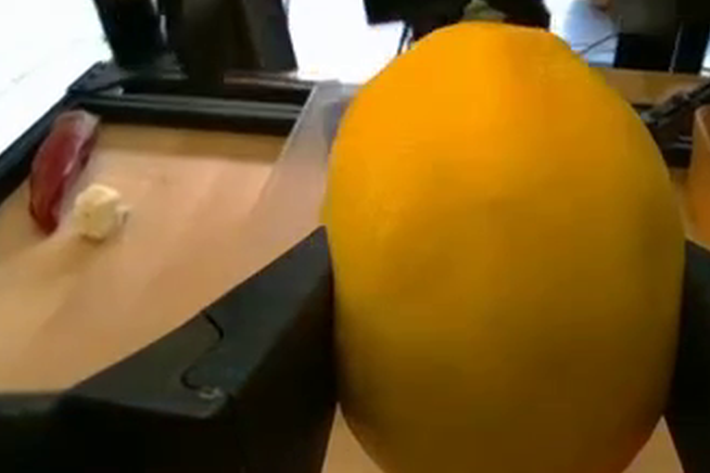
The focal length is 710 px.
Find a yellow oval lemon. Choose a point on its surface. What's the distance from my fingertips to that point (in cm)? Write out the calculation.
Where the fingertips would meet: pixel (503, 258), depth ≈ 11.0 cm
Yellow oval lemon: pixel (502, 211), depth ≈ 7.5 cm
Forward = object depth - fingertip depth = 7.5 - 11.0 = -3.5 cm
Right of the fingertips ≈ -0.3 cm
Down from the fingertips ≈ -1.1 cm
Total distance = √(forward² + right² + down²) = √((-3.5)² + (-0.3)² + (-1.1)²) = 3.7 cm
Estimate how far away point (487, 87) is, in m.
0.08
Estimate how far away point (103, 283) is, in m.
0.46
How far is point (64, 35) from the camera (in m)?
2.75
